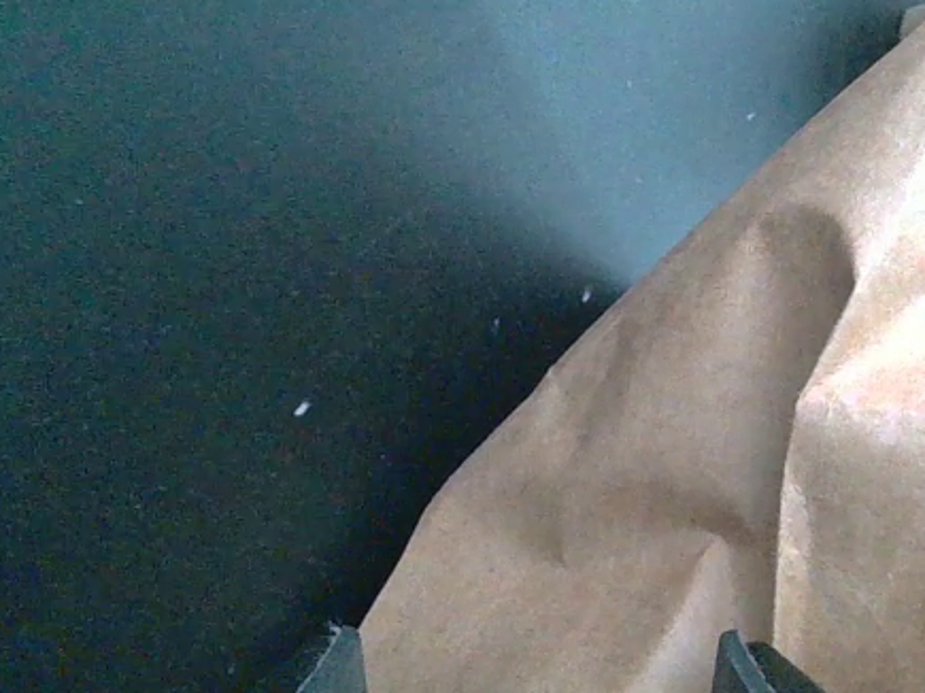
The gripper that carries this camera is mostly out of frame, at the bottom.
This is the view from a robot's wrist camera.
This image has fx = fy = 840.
The Euclidean distance from the gripper fingertips to the brown paper bag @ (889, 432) is 5 centimetres.
